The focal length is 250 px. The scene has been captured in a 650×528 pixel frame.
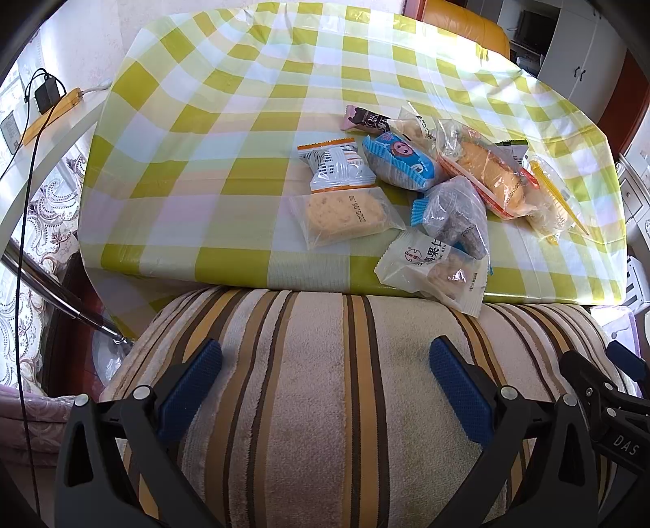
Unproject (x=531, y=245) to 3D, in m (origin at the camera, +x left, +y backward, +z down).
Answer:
(-0.229, -0.208, -0.027)

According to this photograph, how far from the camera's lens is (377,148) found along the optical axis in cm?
19.0

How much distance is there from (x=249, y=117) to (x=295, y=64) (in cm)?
22.4

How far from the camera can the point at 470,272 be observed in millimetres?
160

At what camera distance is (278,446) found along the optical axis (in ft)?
0.24

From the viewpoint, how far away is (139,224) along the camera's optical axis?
182 millimetres

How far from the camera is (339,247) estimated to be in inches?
7.28

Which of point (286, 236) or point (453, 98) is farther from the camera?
point (453, 98)

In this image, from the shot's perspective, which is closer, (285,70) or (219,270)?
(219,270)

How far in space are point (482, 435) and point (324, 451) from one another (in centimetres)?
5.5

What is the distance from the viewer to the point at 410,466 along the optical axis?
0.215 ft

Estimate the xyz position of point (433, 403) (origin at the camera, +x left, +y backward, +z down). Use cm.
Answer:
(-4.5, -8.7, 5.6)

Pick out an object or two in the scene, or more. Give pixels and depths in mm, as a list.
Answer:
- grey-filled bag (454, 215): 164 mm
- striped cushion (326, 407): 88 mm
- checked tablecloth (195, 134): 248 mm

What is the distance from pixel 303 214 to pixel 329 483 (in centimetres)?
18.0

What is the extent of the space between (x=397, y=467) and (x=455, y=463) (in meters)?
0.02

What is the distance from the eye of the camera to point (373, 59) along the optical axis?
1.264 feet

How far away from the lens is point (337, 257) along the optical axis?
18.0 centimetres
